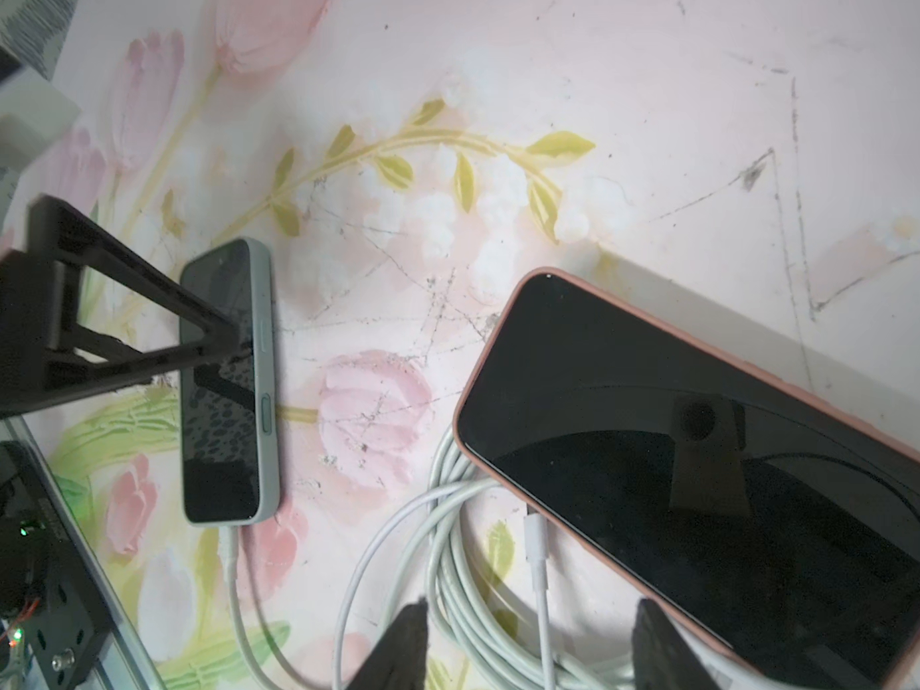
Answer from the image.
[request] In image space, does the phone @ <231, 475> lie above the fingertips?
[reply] yes
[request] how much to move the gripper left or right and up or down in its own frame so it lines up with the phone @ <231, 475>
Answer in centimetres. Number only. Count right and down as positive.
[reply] [-16.2, 6.8]
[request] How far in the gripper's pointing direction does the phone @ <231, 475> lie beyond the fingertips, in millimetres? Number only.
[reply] 132
